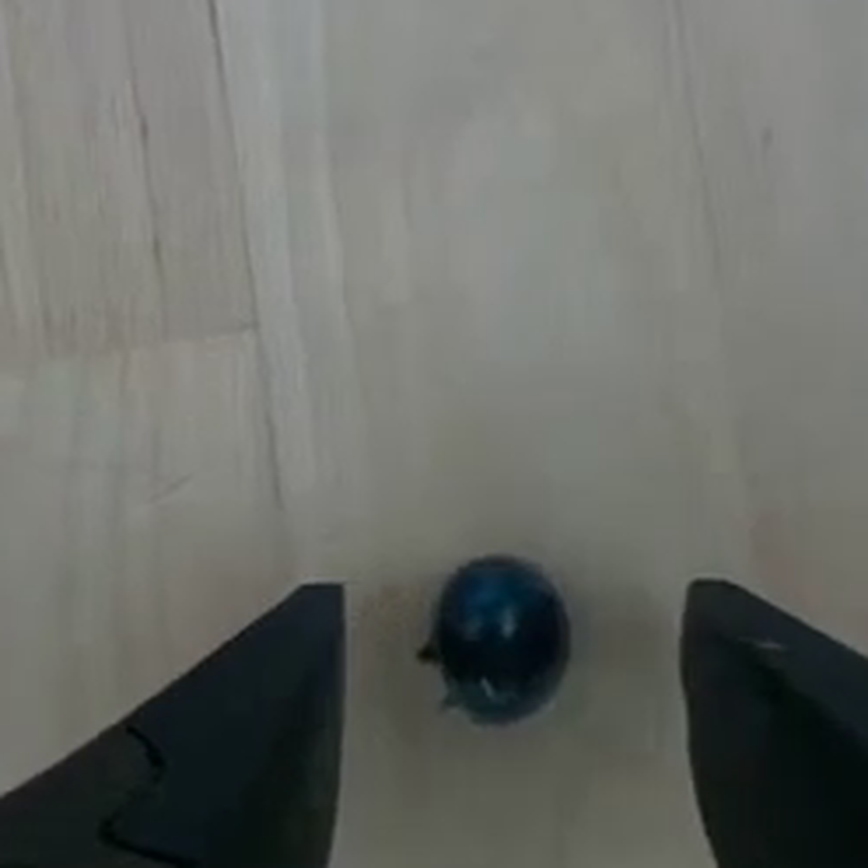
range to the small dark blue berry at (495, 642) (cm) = 11.1
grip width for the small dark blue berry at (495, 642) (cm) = 1.4
